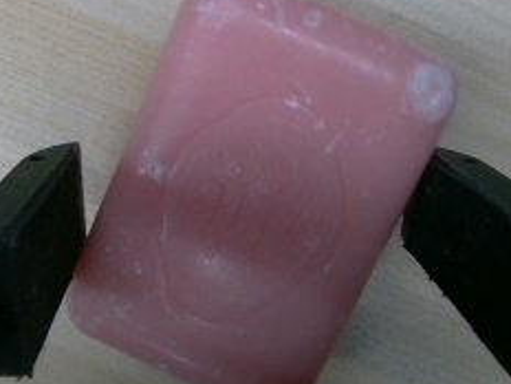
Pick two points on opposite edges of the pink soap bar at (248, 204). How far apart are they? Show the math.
Actual size ≈ 6.8 cm
Edge pixels: (173, 371), (337, 12)
Size in the image = √((337 - 173)² + (371 - 12)²) = 395 px
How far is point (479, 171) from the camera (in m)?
0.080
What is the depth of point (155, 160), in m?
0.076
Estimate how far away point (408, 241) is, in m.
0.092
